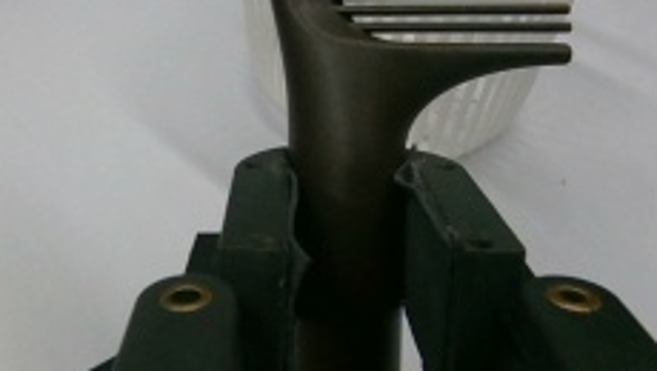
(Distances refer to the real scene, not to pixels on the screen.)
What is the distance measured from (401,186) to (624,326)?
1.41 inches

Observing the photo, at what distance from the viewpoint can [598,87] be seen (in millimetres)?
297

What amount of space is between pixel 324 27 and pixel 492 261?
42 mm

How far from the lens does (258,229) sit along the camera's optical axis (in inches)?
3.06

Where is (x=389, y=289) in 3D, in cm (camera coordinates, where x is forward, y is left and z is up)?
(9.2, -0.9, -1.5)

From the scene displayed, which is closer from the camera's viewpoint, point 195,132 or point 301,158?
point 301,158

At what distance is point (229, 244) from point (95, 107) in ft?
0.738

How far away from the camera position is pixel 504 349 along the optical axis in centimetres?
7.4

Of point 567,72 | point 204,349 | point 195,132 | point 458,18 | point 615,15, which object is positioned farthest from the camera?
point 615,15

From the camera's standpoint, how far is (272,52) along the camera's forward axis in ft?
0.814

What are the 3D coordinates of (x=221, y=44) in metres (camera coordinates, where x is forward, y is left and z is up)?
(0.305, 0.054, 0.071)

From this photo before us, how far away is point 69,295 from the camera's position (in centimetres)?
21.5

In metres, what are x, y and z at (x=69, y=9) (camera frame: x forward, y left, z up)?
(0.318, 0.137, 0.093)

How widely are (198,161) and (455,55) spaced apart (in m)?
0.183

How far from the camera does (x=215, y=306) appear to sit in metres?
0.067

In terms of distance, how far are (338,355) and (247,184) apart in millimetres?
28

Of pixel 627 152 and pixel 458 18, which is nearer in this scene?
pixel 458 18

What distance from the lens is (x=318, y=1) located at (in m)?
0.092

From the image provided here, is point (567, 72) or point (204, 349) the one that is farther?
point (567, 72)

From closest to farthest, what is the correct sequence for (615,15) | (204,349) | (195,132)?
(204,349)
(195,132)
(615,15)

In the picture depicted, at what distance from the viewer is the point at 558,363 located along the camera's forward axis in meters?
0.061

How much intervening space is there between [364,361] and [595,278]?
0.168m

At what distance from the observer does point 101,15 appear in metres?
0.316
